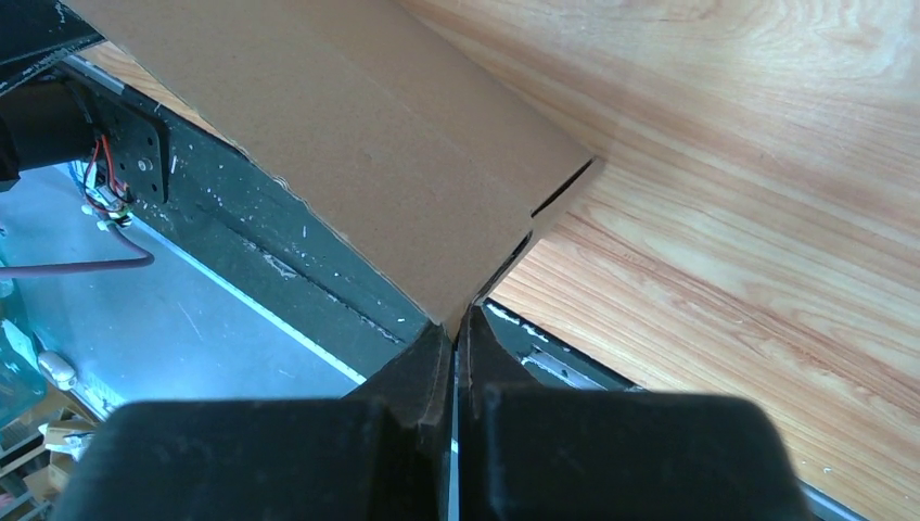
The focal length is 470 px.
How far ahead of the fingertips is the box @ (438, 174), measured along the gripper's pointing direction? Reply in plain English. To be level with the box @ (438, 174), the gripper must still advance 0.03 metres.
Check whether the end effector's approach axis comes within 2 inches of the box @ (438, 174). yes
